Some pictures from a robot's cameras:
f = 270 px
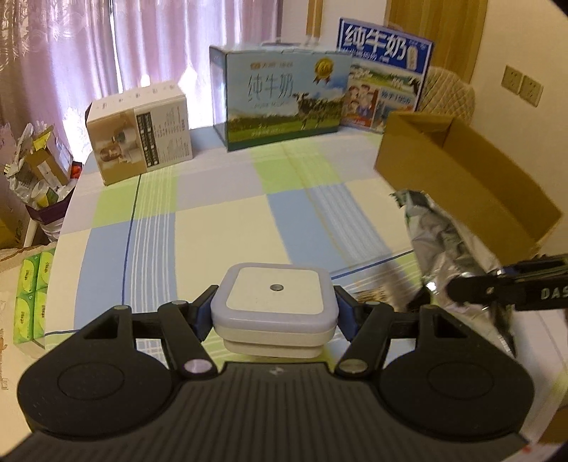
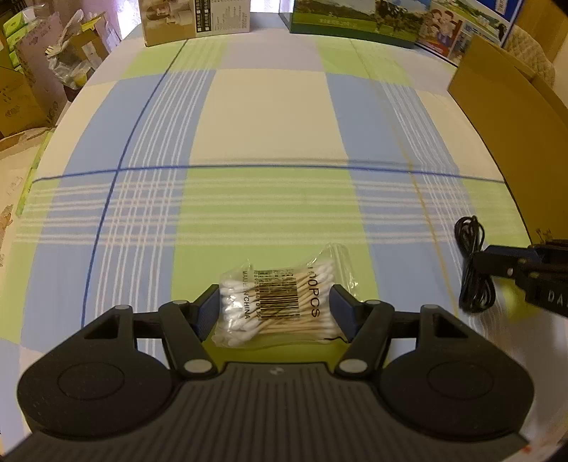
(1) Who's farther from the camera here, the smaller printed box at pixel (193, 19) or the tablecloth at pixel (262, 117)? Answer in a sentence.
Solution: Of the smaller printed box at pixel (193, 19) and the tablecloth at pixel (262, 117), the one farther from the camera is the smaller printed box.
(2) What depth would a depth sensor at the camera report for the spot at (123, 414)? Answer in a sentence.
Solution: The spot at (123, 414) sits 0.038 metres from the camera.
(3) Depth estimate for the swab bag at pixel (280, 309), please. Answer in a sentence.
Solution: In this image, the depth of the swab bag at pixel (280, 309) is roughly 0.140 metres.
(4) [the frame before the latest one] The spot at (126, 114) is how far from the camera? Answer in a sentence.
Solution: The camera depth at the spot at (126, 114) is 0.354 metres.
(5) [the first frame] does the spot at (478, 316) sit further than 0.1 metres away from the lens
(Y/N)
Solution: Y
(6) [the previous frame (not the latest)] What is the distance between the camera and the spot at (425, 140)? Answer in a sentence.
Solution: The camera sees the spot at (425, 140) at a depth of 0.347 metres.
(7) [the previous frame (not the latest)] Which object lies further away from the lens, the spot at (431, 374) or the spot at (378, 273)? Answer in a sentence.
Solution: Comparing the spot at (431, 374) with the spot at (378, 273), the object at greater depth is the spot at (378, 273).
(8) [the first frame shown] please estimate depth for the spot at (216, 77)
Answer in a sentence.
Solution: The camera depth at the spot at (216, 77) is 0.441 metres.
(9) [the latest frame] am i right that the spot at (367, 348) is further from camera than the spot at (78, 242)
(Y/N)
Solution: N
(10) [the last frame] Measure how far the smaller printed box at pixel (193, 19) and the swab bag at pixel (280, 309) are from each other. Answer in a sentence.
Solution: Taking depth into account, the smaller printed box at pixel (193, 19) and the swab bag at pixel (280, 309) are 0.440 metres apart.
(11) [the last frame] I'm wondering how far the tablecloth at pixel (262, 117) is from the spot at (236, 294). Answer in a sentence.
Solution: The segment joining the spot at (236, 294) and the tablecloth at pixel (262, 117) has a length of 0.191 metres.
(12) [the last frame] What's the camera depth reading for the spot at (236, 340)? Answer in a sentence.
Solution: The spot at (236, 340) appears at a camera distance of 0.130 metres.
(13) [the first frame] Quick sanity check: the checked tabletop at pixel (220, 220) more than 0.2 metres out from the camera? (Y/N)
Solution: Y
